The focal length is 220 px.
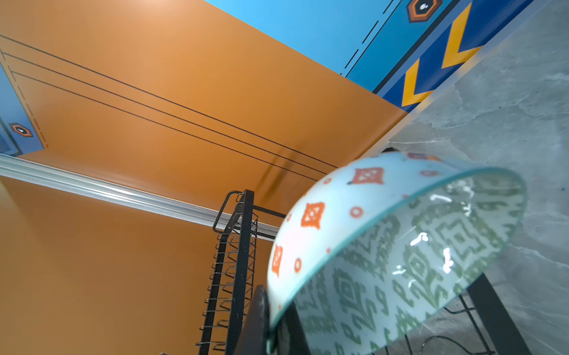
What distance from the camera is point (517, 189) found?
0.098 metres

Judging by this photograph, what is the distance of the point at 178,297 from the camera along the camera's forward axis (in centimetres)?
64.1

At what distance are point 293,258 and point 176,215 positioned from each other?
2.571 ft

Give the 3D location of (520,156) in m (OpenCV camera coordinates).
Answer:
(0.276, -0.023, 0.273)

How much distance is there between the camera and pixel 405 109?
0.462 metres

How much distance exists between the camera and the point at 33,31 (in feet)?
1.130

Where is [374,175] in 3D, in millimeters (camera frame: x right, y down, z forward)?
(29, -1, 74)

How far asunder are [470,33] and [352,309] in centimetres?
44.1

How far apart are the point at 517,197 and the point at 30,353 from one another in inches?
32.98

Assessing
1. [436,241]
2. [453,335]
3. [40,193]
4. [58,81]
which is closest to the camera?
[436,241]

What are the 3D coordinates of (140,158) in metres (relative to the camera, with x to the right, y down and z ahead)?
(-0.404, -0.051, 0.583)

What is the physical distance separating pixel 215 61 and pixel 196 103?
4.09 inches

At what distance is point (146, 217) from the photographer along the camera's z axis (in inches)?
27.78

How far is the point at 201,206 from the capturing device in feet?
2.540

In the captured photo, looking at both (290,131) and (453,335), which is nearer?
(453,335)

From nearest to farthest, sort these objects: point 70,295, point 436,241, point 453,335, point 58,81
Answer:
point 436,241, point 453,335, point 58,81, point 70,295

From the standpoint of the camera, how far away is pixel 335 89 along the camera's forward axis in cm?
42.7

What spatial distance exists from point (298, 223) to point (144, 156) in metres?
0.637

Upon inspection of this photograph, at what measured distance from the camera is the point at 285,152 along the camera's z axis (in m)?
0.561

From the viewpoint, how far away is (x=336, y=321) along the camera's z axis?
126mm

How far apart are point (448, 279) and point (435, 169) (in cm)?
9.6

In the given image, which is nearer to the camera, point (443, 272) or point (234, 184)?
point (443, 272)

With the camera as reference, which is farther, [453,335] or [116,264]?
[116,264]
